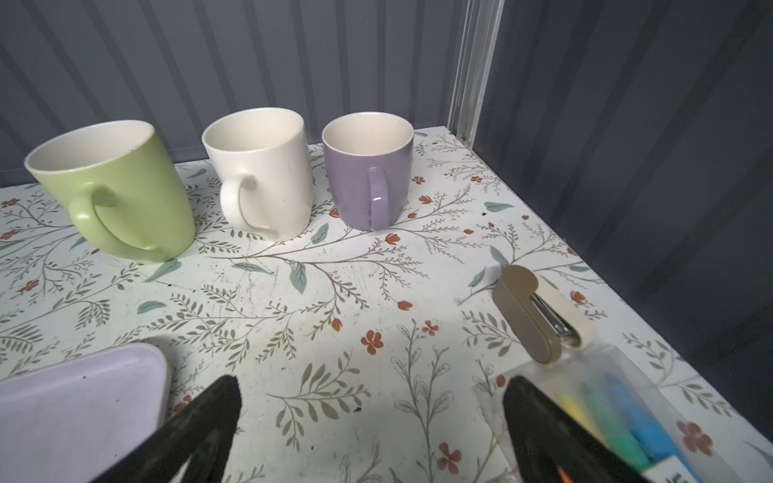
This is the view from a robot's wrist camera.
Against the lilac mug at (368, 139), is the yellow-green mug at (106, 170) nearer to or farther from the camera? Reply closer or farther.
closer
Find the lilac plastic tray at (84, 408) in the image. Is the lilac mug at (368, 139) to the right or left of it?
right
The direction from the lilac mug at (368, 139) to the lilac plastic tray at (84, 408) in the image: down or up?
down
To put the white mug at (253, 141) where the lilac plastic tray at (84, 408) is, should it go right or left in the photo?
left
